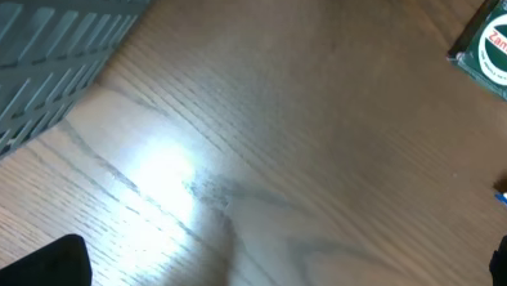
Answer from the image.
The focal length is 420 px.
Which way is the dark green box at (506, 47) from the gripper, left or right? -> right
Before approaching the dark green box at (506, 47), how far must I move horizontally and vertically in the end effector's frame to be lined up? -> right 17.2 centimetres; down 2.5 centimetres
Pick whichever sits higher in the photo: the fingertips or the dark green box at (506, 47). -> the dark green box at (506, 47)
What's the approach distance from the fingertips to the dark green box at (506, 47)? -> ~24.6 centimetres
